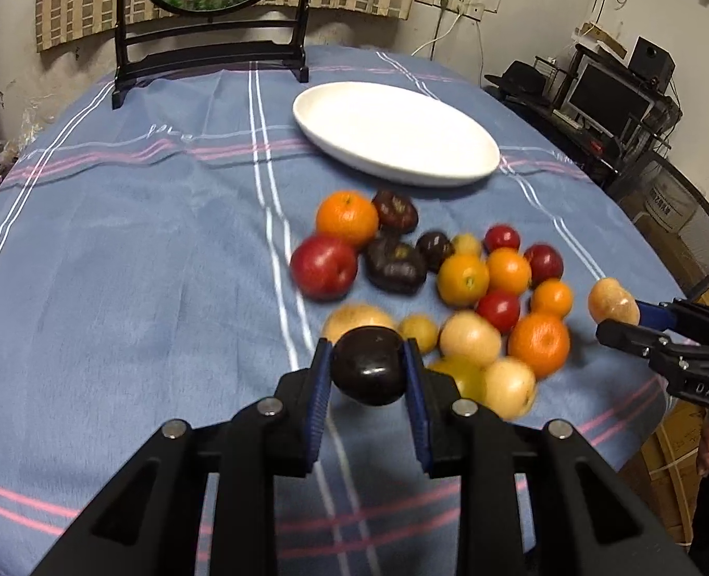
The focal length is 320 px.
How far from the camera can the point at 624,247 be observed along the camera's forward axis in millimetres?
318

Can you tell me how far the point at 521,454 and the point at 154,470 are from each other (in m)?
0.09

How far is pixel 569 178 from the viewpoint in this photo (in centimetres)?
39.2

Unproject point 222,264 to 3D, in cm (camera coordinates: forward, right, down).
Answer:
(21.1, -9.3, -1.5)

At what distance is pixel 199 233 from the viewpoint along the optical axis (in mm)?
221

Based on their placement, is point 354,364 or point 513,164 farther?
point 513,164

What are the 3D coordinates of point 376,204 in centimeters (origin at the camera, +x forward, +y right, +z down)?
(25.3, 1.8, -6.7)

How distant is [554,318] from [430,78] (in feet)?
1.93

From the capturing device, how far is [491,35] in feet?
3.35

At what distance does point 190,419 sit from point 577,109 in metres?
1.81

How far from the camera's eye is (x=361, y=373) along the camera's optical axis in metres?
0.11

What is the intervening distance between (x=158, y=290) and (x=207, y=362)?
0.214 ft

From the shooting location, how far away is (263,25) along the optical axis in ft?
1.35

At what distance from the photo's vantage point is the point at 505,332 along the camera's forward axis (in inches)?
7.85

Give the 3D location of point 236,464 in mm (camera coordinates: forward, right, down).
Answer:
(59, -26, 39)

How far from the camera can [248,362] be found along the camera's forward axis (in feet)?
0.56

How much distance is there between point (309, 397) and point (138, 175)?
283 millimetres

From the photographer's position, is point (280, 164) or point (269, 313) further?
point (280, 164)

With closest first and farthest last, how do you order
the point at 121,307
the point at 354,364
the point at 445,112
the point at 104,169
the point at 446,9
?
the point at 354,364
the point at 121,307
the point at 104,169
the point at 445,112
the point at 446,9

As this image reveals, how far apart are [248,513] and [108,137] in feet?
1.47

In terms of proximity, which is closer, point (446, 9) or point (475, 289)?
point (475, 289)

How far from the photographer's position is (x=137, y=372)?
0.15m

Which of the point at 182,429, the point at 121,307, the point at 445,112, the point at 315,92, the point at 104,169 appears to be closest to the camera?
the point at 182,429
